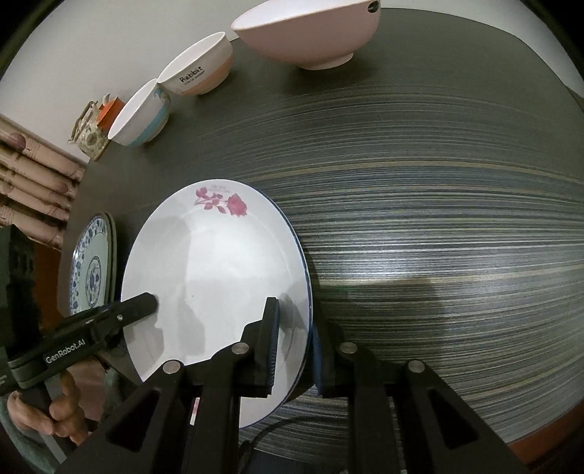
### checking depth order, pixel (x=312, y=327) or pixel (x=171, y=212) nearer the camera?
pixel (x=312, y=327)

### Measure pixel (x=286, y=123) to pixel (x=189, y=210), straight line. Answer in centimeters. Just the number.
10.7

### How far away does pixel (x=137, y=177) sit from the point where this was shot, in centimeters? Just the number.
24.3

### I'd like to know the distance between pixel (x=137, y=177) and pixel (x=118, y=271). Answer in centimeters. Just the number.
12.9

### Estimate the camera's range to pixel (x=286, y=123). Answer in centimeters. Just the number.
17.1

### Out of pixel (x=118, y=271) and pixel (x=262, y=409), which one is the farther away?
pixel (x=118, y=271)

